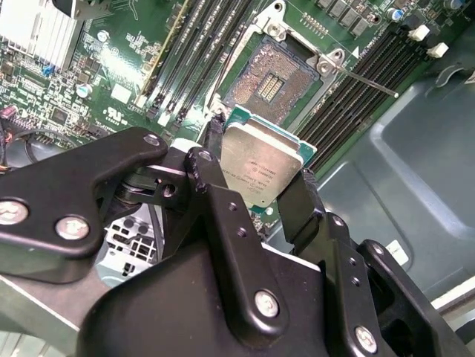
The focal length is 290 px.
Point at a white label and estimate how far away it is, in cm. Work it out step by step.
Position in the image: (395, 245)
Opposite edges: (391, 243), (404, 263)
Size in the image = √((404 − 391)² + (263 − 243)²) = 24 px
Real size ≈ 1.4 cm
Distance from the camera = focal length × real size ÷ size in the image = 290 × 1.4 ÷ 24 = 16.9 cm
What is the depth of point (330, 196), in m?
0.254
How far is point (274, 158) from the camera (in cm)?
14.8
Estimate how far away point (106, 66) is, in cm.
21.9
